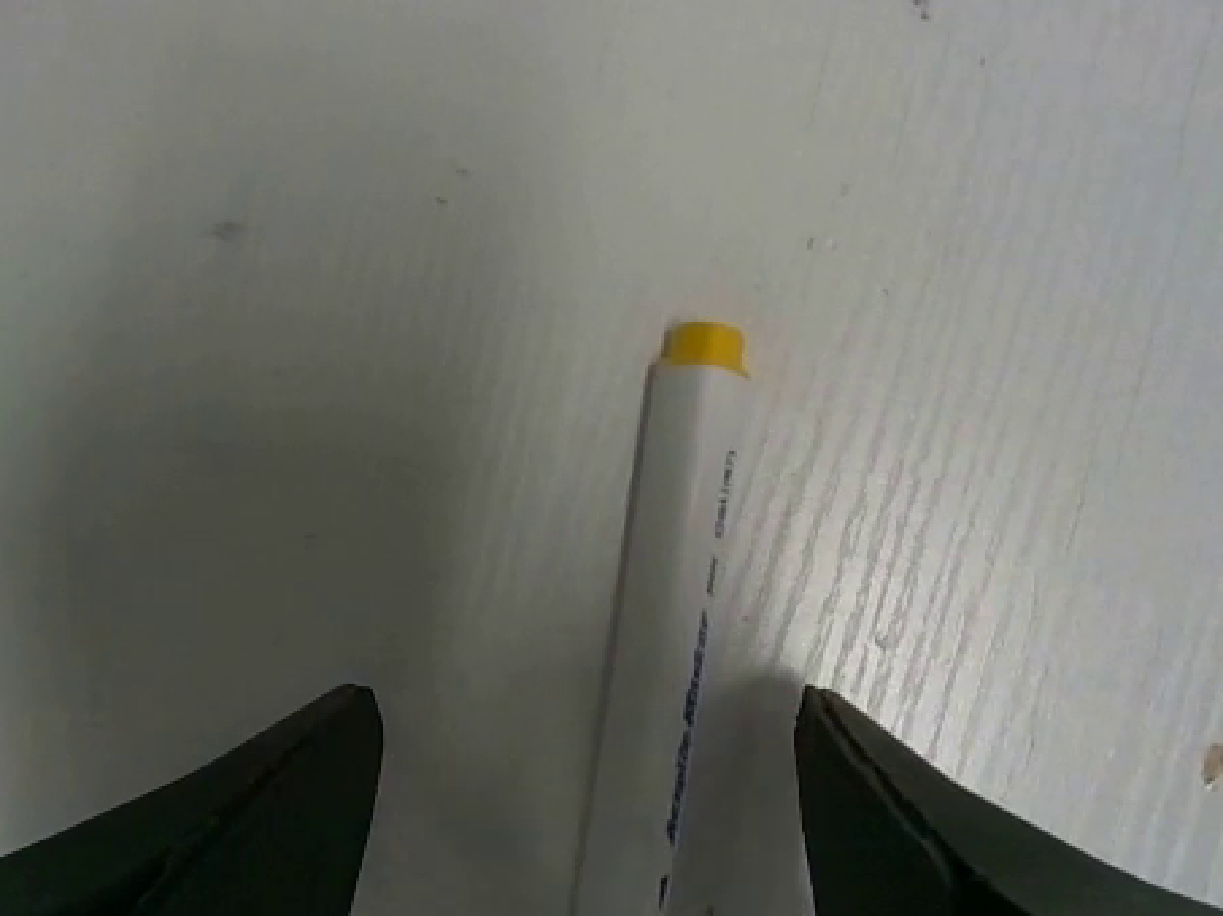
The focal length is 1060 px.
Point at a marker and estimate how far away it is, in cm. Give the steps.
Position in the image: (697, 385)
Opposite edges: (598, 750), (688, 763)
Apparent span = √((688 − 598)² + (763 − 750)²) = 91 px
Physical span ≈ 1.3 cm
Depth = focal length × physical span / apparent span = 1060 × 1.3 / 91 = 15.1 cm
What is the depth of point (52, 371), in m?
0.15
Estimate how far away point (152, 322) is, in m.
0.15
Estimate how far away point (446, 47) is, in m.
0.15
